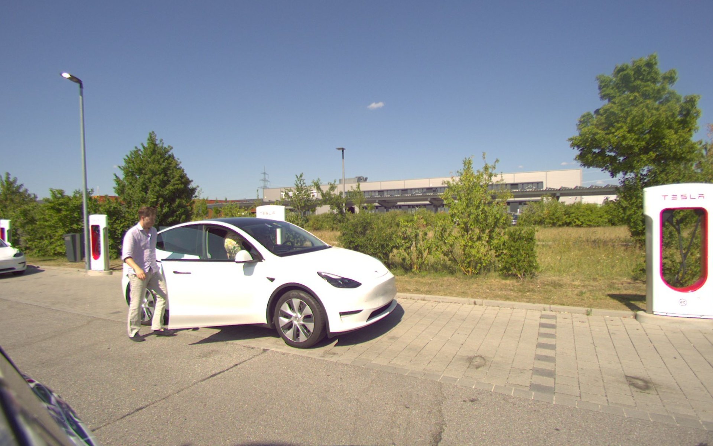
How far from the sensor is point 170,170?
1919 cm

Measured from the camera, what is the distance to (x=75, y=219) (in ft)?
55.2

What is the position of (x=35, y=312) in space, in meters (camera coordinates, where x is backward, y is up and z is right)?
(-7.03, -1.67, -5.99)

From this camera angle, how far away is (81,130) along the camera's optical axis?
38.9 ft

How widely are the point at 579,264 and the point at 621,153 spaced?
10.8 ft

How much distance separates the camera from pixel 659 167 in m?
9.50

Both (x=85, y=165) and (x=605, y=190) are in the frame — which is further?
(x=605, y=190)

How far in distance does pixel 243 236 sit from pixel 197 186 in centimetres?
1689

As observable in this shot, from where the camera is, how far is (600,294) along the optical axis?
6.74 meters

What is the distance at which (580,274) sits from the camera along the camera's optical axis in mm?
8186

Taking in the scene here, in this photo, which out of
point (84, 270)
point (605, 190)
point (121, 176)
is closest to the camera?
point (84, 270)

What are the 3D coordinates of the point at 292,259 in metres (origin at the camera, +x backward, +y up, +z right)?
(-4.88, -0.48, -0.77)

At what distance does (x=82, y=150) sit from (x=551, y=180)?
65946 mm

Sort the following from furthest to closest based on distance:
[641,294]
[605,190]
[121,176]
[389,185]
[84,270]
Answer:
[389,185], [605,190], [121,176], [84,270], [641,294]

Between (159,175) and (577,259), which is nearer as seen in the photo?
(577,259)

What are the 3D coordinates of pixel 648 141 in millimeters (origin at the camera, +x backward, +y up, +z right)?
(-9184, 1943, 7386)

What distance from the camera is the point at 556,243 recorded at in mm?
11775

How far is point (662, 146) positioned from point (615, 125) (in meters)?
1.51

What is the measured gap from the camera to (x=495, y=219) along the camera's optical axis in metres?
7.89

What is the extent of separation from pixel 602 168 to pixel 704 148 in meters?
2.32

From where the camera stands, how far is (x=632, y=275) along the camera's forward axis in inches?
301

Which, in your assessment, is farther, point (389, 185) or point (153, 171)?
point (389, 185)

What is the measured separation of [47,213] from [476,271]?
18187 millimetres
